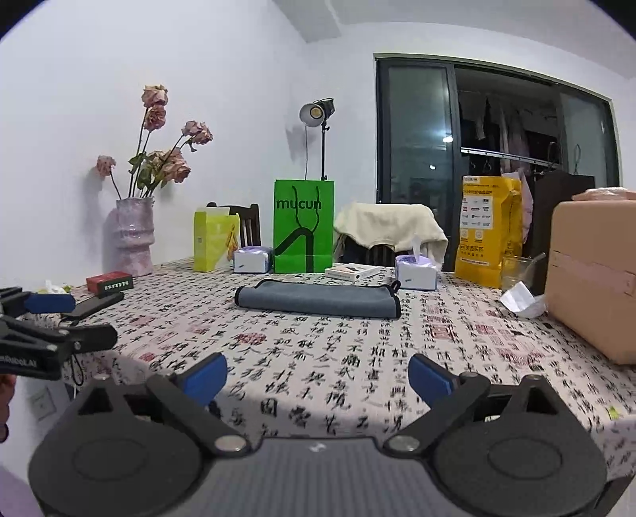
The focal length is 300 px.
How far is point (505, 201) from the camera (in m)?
0.65
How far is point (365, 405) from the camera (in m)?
0.25
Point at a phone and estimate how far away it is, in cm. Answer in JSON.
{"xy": [95, 305], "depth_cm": 46.9}
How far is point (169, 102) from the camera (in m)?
0.87
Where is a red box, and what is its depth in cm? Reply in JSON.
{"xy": [107, 282], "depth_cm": 57.3}
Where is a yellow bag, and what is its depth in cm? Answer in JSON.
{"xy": [487, 233], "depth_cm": 70.0}
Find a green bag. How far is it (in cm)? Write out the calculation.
Position in the image: (303, 226)
Edges: (273, 226), (333, 227)
Apparent size = sqrt((333 - 273)**2 + (227 - 226)**2) = 60 px
True size ~ 16.9 cm
Distance from the camera = focal length * true size / apparent size = 300 * 16.9 / 60 = 84.5 cm
